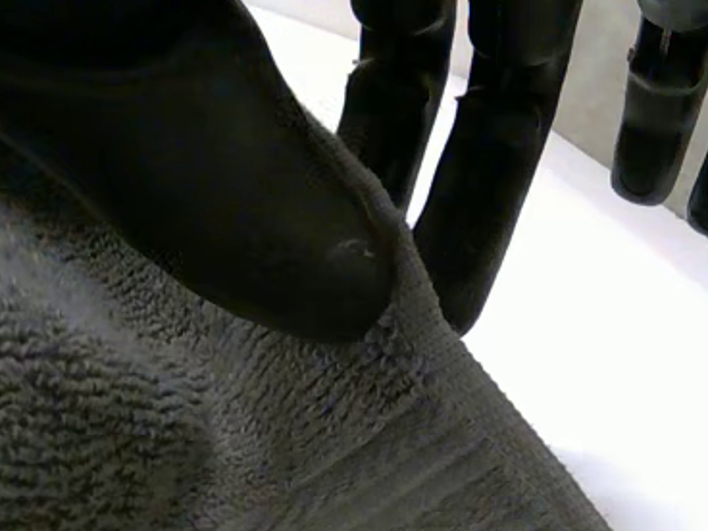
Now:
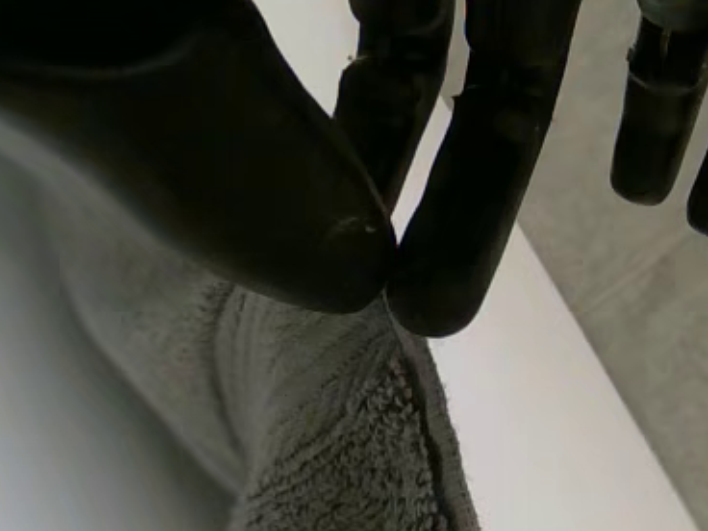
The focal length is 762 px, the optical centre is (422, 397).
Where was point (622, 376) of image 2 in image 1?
out of view
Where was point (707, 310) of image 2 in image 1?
out of view
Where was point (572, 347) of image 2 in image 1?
out of view
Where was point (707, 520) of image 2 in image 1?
out of view
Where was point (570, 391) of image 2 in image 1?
out of view
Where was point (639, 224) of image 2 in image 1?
out of view
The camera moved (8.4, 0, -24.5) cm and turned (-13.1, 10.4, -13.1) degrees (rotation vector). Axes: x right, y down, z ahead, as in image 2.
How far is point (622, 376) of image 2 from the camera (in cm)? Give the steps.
In image 1: out of view, so can't triangulate
Depth ≈ 81.2 cm
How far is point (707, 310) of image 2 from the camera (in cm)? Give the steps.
In image 1: out of view, so can't triangulate
Depth ≈ 75.3 cm
